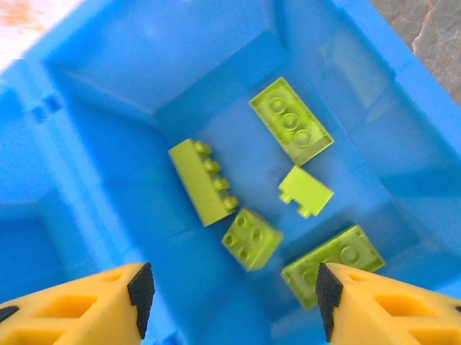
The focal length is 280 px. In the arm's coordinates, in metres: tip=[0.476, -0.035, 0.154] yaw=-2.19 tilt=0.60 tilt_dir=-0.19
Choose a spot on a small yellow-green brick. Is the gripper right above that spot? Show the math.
Small yellow-green brick: at (251, 238)
Where the gripper would land: (278, 230)
Error right in the image: about -0.019 m
Error up in the image: about -0.005 m
Image right, in the arm's axes = (cos(yaw), sin(yaw)) = (cos(-2.19), sin(-2.19)) = (-0.580, -0.814)
Image up, in the arm's axes = (-sin(yaw), cos(yaw)) = (0.814, -0.580)
Move = error right * image right + error up * image up = -0.019 * (-0.580, -0.814) + (-0.005) * (0.814, -0.580) = (0.007, 0.018) m
Goal = tip + move = (0.476, -0.035) + (0.007, 0.018) = (0.483, -0.017) m
Length of the move = sqrt(0.007^2 + 0.018^2) = 0.019 m
Lined up (within 0.02 m)? 0.019 < 0.02, so yes
